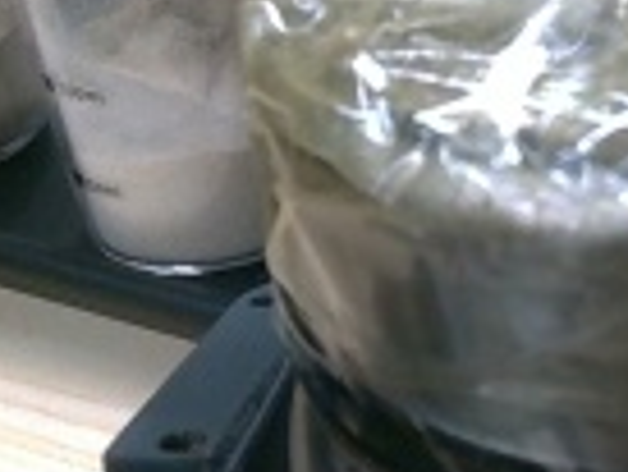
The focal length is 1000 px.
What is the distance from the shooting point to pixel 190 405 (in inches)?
3.19

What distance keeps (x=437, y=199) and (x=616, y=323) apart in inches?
0.49

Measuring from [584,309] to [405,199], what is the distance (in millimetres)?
12

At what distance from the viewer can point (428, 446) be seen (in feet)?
0.21

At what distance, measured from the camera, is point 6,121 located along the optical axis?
275mm

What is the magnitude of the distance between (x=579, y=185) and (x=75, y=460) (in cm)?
16.8

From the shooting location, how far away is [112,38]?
212 mm

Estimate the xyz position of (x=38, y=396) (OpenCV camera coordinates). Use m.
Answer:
(-0.055, 0.033, 0.224)

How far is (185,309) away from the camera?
0.734ft

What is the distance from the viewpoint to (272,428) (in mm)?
81

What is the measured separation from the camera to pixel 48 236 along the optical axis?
250 millimetres

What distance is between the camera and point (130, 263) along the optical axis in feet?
0.79

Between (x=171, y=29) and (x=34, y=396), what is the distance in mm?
81

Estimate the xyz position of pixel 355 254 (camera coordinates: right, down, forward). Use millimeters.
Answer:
(3, 1, 63)

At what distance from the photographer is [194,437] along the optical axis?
0.253 feet

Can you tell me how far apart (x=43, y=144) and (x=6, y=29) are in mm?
32

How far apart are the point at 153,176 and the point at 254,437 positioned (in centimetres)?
15.2

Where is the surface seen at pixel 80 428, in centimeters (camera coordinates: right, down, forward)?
(-4.5, 3.9, 21.4)
